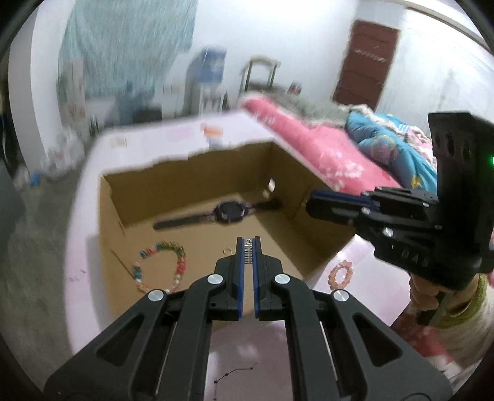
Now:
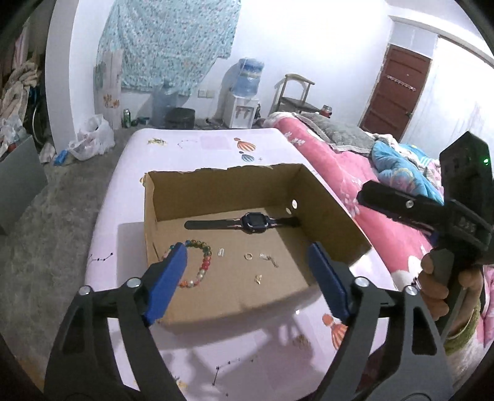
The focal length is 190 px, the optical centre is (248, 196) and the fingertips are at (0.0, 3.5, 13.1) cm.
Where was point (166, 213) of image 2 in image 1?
[131, 216]
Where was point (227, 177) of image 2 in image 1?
[191, 167]
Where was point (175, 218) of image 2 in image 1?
[142, 220]
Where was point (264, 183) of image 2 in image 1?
[233, 168]
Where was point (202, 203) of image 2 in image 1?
[170, 199]
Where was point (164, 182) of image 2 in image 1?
[122, 182]
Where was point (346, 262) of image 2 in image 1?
[336, 246]
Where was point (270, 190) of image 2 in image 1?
[242, 174]
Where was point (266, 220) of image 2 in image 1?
[242, 208]
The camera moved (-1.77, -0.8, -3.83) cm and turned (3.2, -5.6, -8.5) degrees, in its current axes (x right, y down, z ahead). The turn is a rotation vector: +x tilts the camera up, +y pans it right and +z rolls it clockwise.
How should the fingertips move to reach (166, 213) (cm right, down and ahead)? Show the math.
In image 1: (131, 216)
Lens distortion: too large to triangulate
Depth ≈ 31.7 cm
Right of the camera ≈ -14.7 cm
Down from the camera ≈ 3.0 cm
From the fingertips = (right, down, depth) - fingertips = (-14.7, 3.0, 31.7) - (0.0, 3.5, 13.1) = (-14.7, -0.5, 18.6) cm
If I closed now, would that point be between the fingertips? no
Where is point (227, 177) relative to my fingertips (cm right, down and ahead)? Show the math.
In image 1: (191, 167)
Lens distortion: too large to triangulate
Depth ≈ 32.0 cm
Right of the camera = (x - centre x) · depth / focal length = (227 - 248) · 32.0 / 190 = -3.5 cm
Down from the camera = (y - centre y) · depth / focal length = (177 - 196) · 32.0 / 190 = -3.2 cm
From the fingertips = (right, down, depth) - fingertips = (-3.5, -3.2, 32.0) - (0.0, 3.5, 13.1) = (-3.5, -6.7, 18.9) cm
If I closed now, would that point be between the fingertips? no
